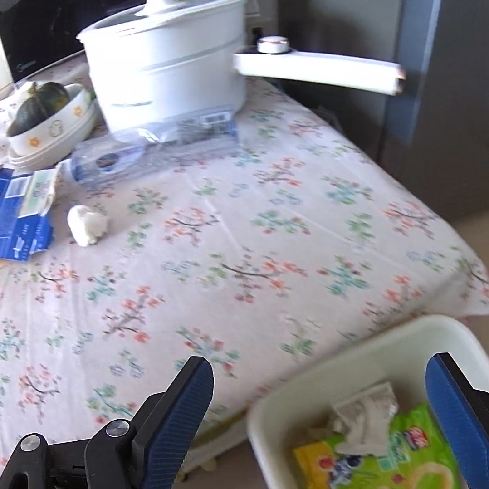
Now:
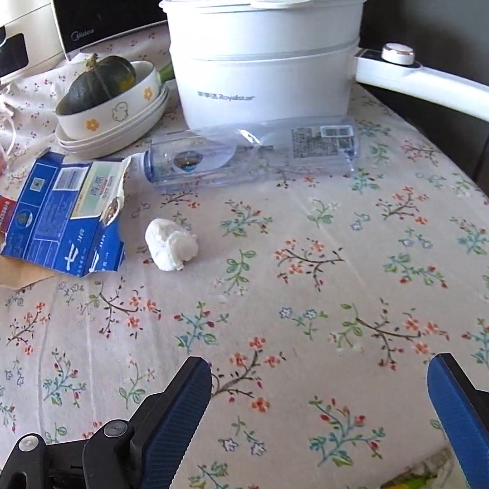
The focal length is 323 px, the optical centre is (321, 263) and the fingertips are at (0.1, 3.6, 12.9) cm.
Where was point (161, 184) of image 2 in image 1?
[86, 182]
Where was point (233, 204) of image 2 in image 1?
[139, 190]
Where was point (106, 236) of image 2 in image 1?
[41, 224]
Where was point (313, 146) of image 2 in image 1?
[197, 134]
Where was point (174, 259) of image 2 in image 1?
[87, 235]
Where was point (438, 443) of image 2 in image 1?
[288, 366]
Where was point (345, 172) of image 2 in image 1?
[233, 153]
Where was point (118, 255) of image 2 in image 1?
[48, 237]
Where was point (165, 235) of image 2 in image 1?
[81, 216]
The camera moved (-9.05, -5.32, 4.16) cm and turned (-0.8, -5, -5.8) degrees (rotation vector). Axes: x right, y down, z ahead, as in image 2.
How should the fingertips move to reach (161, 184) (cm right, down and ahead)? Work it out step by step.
Match in image 1: (86, 182)
Lens distortion: too large to triangulate
Estimated depth ≈ 29.8 cm
Right of the camera ≈ -16.5 cm
Down from the camera ≈ -8.2 cm
From the fingertips = (right, down, depth) - fingertips = (-16.5, -8.2, 29.8) - (0.1, 3.6, 12.9) = (-16.6, -11.8, 16.9) cm
Would the fingertips close on that exact spot? no
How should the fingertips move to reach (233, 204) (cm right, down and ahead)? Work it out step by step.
Match in image 1: (139, 190)
Lens distortion: too large to triangulate
Estimated depth ≈ 31.3 cm
Right of the camera ≈ -8.8 cm
Down from the camera ≈ -5.9 cm
From the fingertips = (right, down, depth) - fingertips = (-8.8, -5.9, 31.3) - (0.1, 3.6, 12.9) = (-8.9, -9.5, 18.4) cm
Would the fingertips close on that exact spot? no
